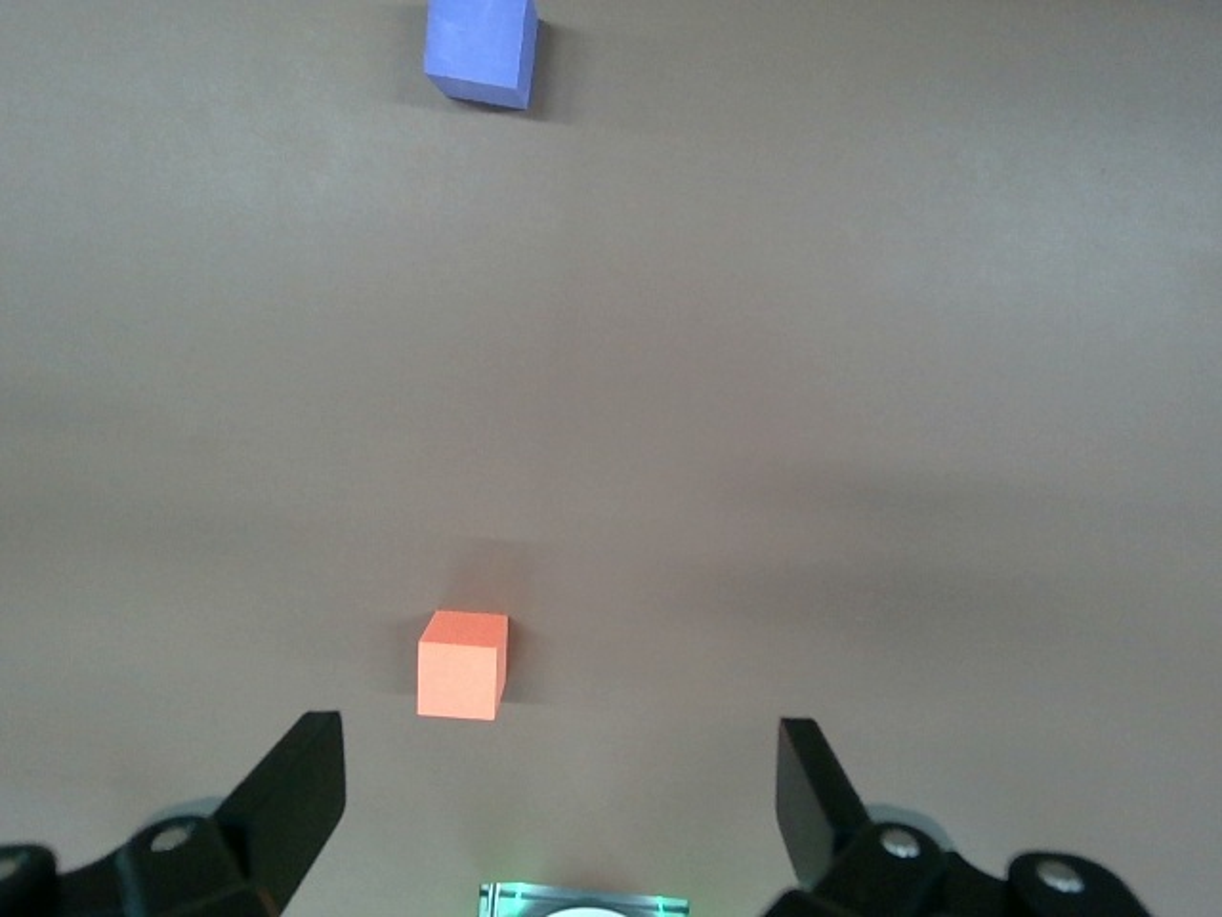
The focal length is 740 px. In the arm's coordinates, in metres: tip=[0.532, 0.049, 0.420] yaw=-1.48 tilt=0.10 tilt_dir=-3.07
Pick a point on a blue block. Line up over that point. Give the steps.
Blue block: at (478, 39)
Going straight down, the gripper lands at: (597, 419)
Offset right in the picture ≈ -0.070 m
Offset up in the picture ≈ 0.250 m
Picture right, in the arm's axes = (cos(yaw), sin(yaw)) = (cos(-1.48), sin(-1.48)) = (0.091, -0.996)
Picture up, in the arm's axes = (-sin(yaw), cos(yaw)) = (0.996, 0.091)
Move = offset right × picture right + offset up × picture up = -0.070 × (0.091, -0.996) + 0.250 × (0.996, 0.091) = (0.243, 0.092) m
Target = tip + move = (0.532, 0.049) + (0.243, 0.092) = (0.775, 0.141) m
Length of the move = √(0.243² + 0.092²) = 0.260 m
Already lined up (within 0.02 m)? 0.260 ≥ 0.02, so no
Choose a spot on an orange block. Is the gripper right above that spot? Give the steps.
Orange block: at (461, 682)
Going straight down, the gripper lands at: (597, 419)
Offset right in the picture ≈ -0.107 m
Offset up in the picture ≈ -0.195 m
Picture right, in the arm's axes = (cos(yaw), sin(yaw)) = (cos(-1.48), sin(-1.48)) = (0.091, -0.996)
Picture up, in the arm's axes = (-sin(yaw), cos(yaw)) = (0.996, 0.091)
Move = offset right × picture right + offset up × picture up = -0.107 × (0.091, -0.996) + (-0.195) × (0.996, 0.091) = (-0.204, 0.089) m
Target = tip + move = (0.532, 0.049) + (-0.204, 0.089) = (0.328, 0.138) m
Length of the move = √((-0.204)² + 0.089²) = 0.223 m
Lined up (within 0.02 m)? 0.223 ≥ 0.02, so no
